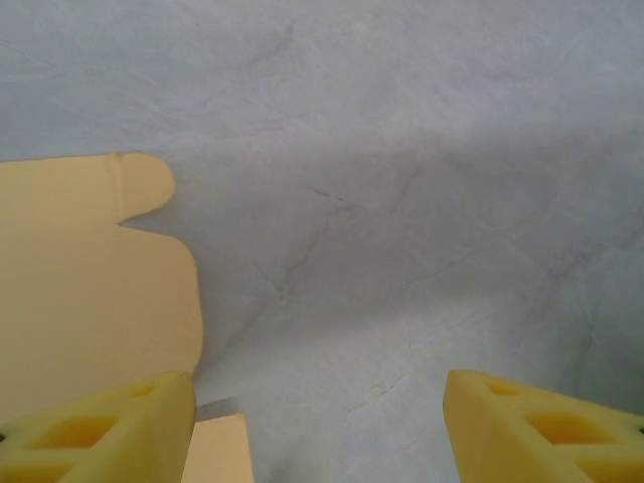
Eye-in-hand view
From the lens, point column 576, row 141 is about 30.1 centimeters away.
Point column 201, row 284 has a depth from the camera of 20.2 centimeters.
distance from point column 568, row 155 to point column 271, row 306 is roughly 25.0 centimeters
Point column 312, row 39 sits 28.5 centimeters from the camera.
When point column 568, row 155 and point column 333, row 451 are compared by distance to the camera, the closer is point column 333, row 451.
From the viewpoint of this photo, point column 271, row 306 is 20.5 centimeters away.
